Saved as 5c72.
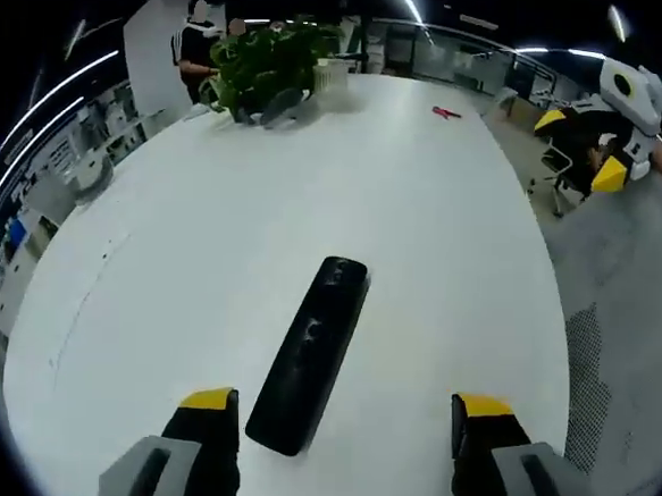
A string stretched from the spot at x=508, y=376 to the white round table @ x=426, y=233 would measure 15.8 cm.
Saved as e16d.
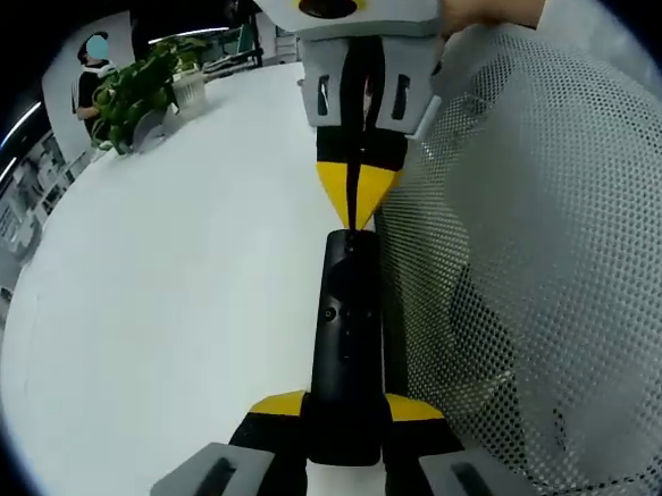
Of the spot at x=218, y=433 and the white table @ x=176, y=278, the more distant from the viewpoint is the white table @ x=176, y=278.
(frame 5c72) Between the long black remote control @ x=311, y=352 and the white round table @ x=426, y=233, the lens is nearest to the long black remote control.
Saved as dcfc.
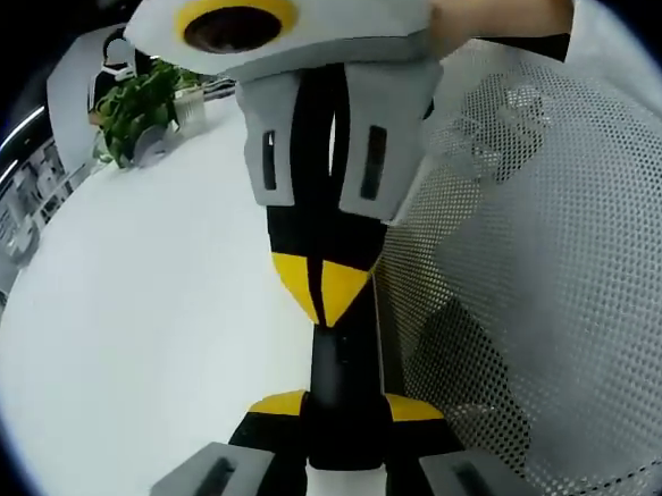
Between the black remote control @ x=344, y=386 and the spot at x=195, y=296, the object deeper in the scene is the spot at x=195, y=296.
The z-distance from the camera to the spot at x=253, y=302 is 16.5 cm.
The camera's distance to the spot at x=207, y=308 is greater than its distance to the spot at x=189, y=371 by 3.6 cm.
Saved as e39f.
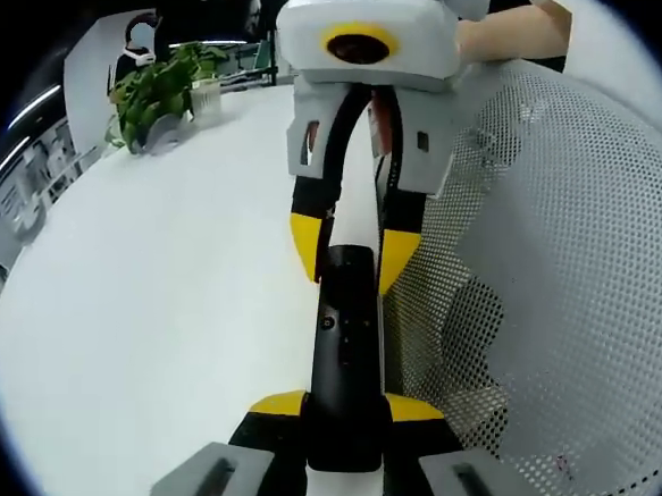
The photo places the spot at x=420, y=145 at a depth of 11.6 cm.
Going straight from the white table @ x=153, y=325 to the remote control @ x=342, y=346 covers 14.9 cm.
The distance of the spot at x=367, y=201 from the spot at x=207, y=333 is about 20.0 cm.
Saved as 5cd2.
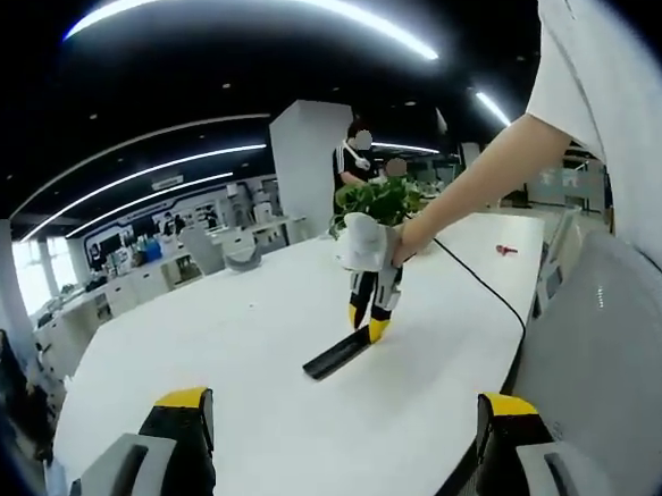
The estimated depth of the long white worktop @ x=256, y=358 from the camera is 39.2 cm.
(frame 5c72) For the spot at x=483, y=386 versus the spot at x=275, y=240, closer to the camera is the spot at x=483, y=386.
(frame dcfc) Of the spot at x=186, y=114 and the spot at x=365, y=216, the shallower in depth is the spot at x=365, y=216.
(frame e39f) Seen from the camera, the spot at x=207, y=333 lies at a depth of 14.3 cm.
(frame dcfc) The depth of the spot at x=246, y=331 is 14.8 cm.
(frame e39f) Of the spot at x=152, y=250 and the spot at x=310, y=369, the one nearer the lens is the spot at x=310, y=369.
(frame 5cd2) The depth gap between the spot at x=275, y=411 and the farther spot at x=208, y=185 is 440.8 cm.
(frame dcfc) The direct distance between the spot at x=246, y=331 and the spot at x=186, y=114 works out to 62.4 cm.
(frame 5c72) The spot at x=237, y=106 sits 46.2 cm from the camera.
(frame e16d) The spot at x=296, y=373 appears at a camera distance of 12.6 cm.
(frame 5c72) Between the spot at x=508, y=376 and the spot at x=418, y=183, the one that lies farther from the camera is the spot at x=418, y=183.
